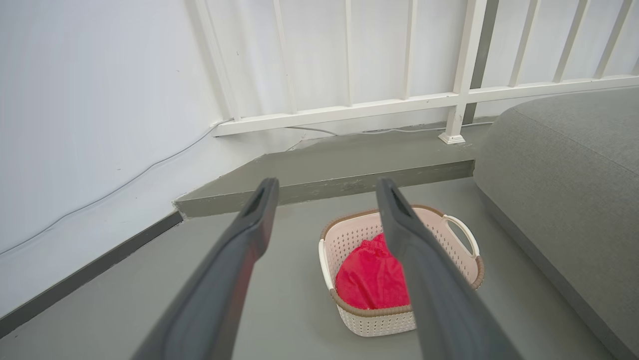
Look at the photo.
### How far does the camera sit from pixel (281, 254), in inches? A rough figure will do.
26 in

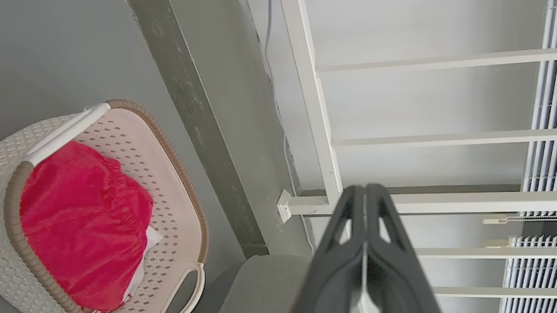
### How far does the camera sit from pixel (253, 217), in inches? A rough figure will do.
37 in

